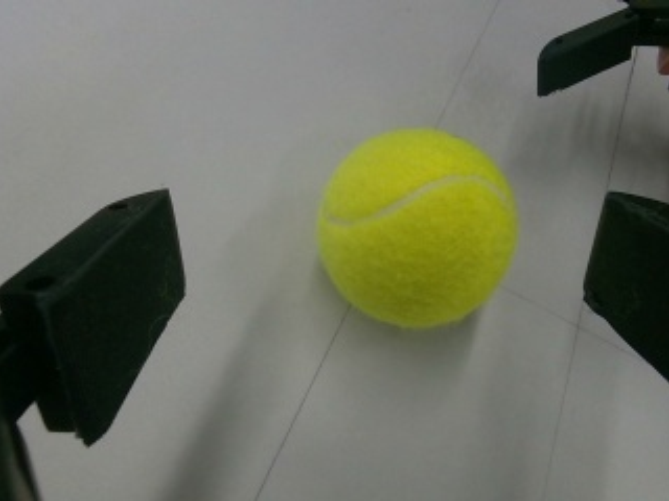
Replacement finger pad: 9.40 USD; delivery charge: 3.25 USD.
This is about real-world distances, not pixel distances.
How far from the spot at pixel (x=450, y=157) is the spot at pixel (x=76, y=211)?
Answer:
134 millimeters
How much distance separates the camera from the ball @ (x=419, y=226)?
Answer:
124 millimeters
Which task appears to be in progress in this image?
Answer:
Grasping a tennis ball
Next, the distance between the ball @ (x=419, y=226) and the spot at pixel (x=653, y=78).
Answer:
256 millimeters
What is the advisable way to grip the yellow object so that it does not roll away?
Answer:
Close evenly around its middle
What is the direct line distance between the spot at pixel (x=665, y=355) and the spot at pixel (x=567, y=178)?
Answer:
171 millimeters
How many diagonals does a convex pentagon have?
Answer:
A convex pentagon has five diagonals.
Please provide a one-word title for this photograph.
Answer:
Ball
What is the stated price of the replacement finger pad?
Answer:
The replacement finger pad is priced at 9.40 USD.
